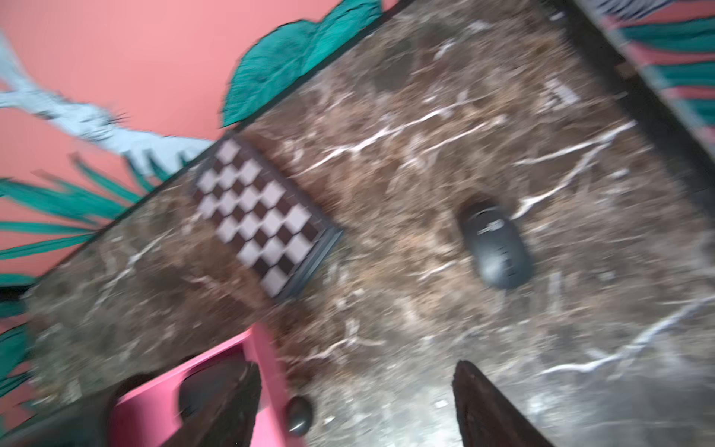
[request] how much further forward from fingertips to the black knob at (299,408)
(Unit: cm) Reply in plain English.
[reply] The forward distance from the fingertips along the tool axis to the black knob at (299,408) is 7.2 cm.
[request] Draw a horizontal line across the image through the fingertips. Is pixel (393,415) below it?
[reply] Yes.
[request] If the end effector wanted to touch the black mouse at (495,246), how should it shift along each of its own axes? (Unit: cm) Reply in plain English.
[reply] In the end effector's own frame, reaching the black mouse at (495,246) takes a move of 15.5 cm right, 5.1 cm down and 18.0 cm forward.
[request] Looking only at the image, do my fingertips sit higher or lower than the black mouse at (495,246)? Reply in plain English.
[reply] In the image, the fingertips appear lower than the black mouse at (495,246).
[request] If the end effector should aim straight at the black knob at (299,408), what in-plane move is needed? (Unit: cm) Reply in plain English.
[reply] Before approaching the black knob at (299,408), the arm must first move 5.0 cm left and 14.7 cm down.
